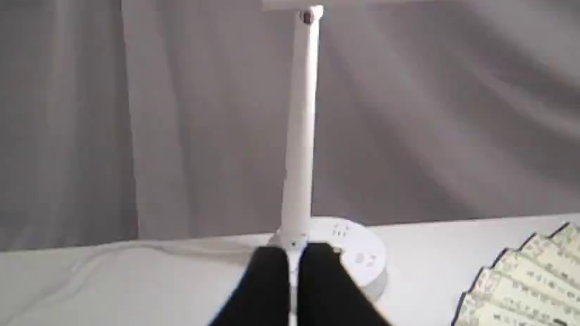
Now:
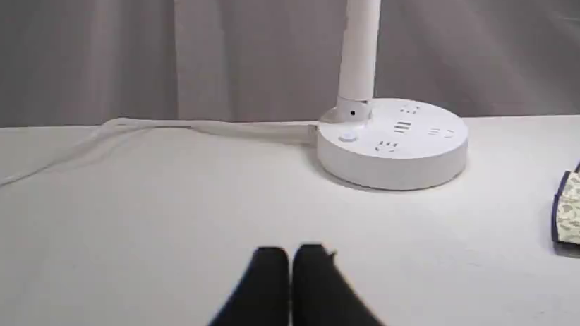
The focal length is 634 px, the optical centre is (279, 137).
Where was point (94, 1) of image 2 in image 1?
[49, 69]
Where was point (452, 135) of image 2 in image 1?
[374, 262]
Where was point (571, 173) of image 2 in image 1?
[466, 295]
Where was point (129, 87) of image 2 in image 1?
[85, 147]
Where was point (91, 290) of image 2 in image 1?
out of view
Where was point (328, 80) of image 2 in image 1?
[273, 135]
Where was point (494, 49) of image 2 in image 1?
[421, 100]
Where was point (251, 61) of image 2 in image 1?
[201, 120]
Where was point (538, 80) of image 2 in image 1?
[461, 126]
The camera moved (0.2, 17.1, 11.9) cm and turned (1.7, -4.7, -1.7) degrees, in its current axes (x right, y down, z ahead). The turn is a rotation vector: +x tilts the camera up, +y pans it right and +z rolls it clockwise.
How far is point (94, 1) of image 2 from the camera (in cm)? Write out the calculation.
Match in image 1: (49, 69)
Lens distortion: small
Without the rotation = (49, 69) rotated by (-1.7, 4.7, 1.7) degrees = (109, 84)
Shift in y = 84 − 1 = 83 px
Pixels from centre = 84 − 137 = -53 px
Depth = (focal length × move down − pixels from centre × move ahead) ÷ shift = (634 × 17.1 − (-53) × 11.9) ÷ 83 = (10841.4 − (-630.7)) ÷ 83 = 11472.1 ÷ 83 = 138.2 cm
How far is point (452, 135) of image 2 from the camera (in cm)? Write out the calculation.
Match in image 1: (374, 262)
Lens distortion: small
Without the rotation = (374, 262) rotated by (-1.7, 4.7, 1.7) degrees = (425, 287)
Shift in y = 287 − 135 = 152 px
Pixels from centre = 287 − 137 = 150 px
Depth = (focal length × move down − pixels from centre × move ahead) ÷ shift = (634 × 17.1 − 150 × 11.9) ÷ 152 = (10841.4 − 1785) ÷ 152 = 9056.4 ÷ 152 = 59.6 cm
